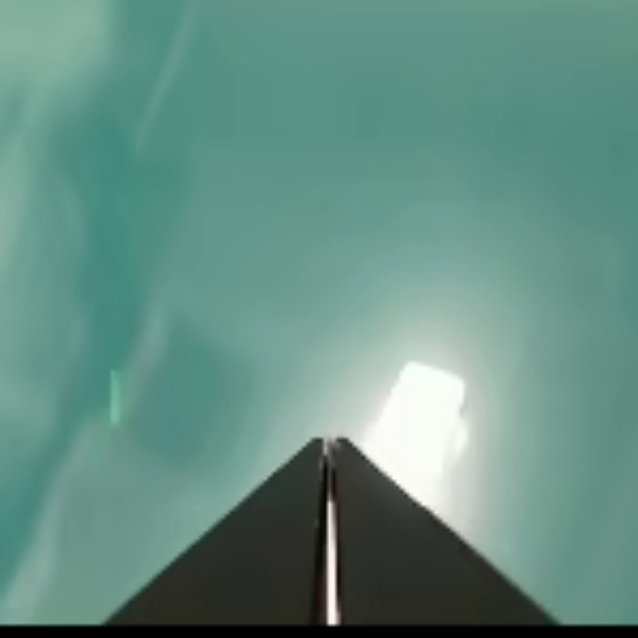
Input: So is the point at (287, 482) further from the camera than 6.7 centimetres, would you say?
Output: yes
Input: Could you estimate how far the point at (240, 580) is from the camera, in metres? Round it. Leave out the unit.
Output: 0.11
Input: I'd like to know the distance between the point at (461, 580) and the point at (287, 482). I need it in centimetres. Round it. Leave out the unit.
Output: 4
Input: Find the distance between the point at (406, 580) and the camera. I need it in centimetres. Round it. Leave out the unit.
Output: 11
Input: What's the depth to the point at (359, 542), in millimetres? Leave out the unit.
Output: 126
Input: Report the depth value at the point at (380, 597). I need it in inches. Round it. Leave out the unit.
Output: 4
